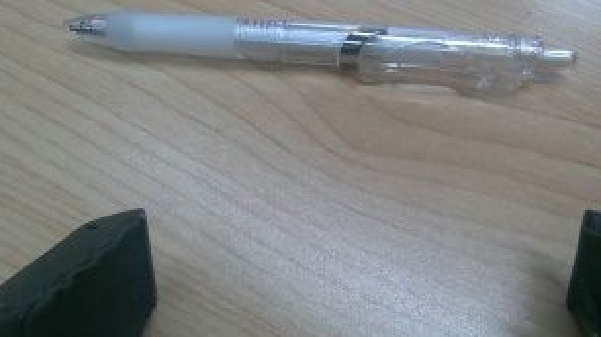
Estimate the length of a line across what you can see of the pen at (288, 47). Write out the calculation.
Physical span ≈ 14.6 cm
Edges: (68, 31), (562, 69)
Apparent span = √((562 − 68)² + (69 − 31)²) = 495 px
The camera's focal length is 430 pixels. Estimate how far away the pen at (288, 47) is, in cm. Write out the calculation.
Distance from the camera = focal length × physical span ÷ apparent span = 430 × 14.6 ÷ 495 = 12.7 cm
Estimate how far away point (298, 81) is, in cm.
12.6
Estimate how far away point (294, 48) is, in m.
0.123
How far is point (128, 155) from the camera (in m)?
0.115
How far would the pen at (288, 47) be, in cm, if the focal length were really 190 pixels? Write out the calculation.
Distance from the camera = focal length × physical span ÷ apparent span = 190 × 14.6 ÷ 495 = 5.6 cm
